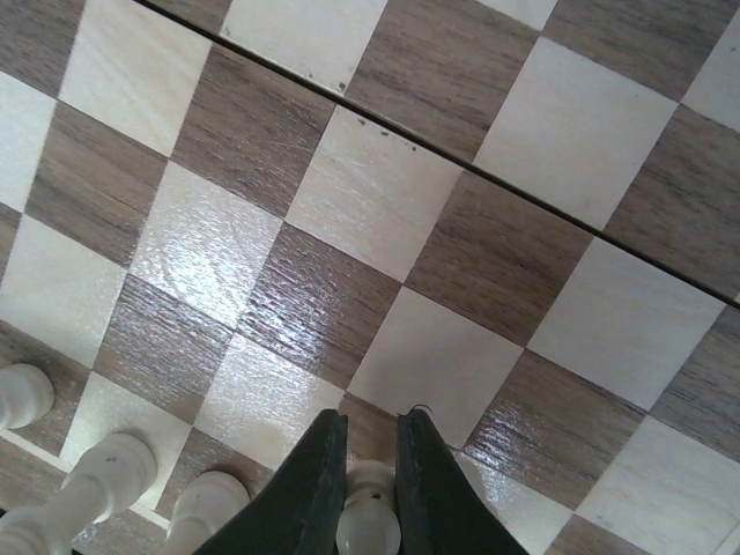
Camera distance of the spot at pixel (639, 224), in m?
roughly 0.09 meters
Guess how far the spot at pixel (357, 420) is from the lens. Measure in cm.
roughly 11 centimeters
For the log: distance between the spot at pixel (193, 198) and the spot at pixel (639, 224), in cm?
roughly 10 centimeters
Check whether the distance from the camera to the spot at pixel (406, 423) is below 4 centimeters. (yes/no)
no
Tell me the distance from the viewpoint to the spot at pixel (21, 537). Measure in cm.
roughly 9 centimeters
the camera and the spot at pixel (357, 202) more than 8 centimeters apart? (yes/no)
yes
